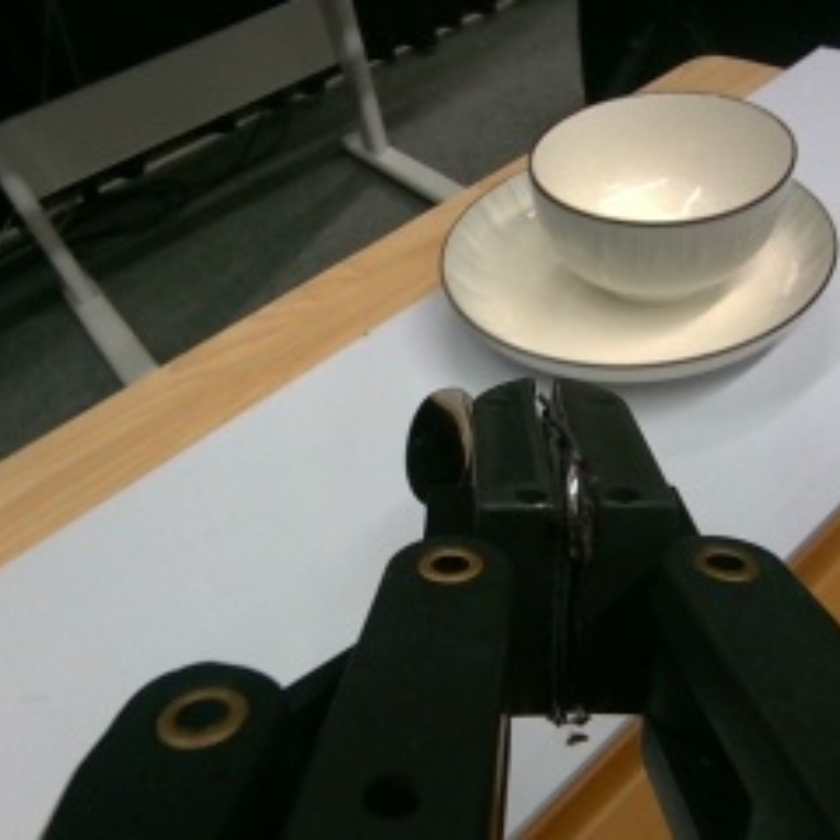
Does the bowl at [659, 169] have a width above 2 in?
yes
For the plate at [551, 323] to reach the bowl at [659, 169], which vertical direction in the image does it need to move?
up
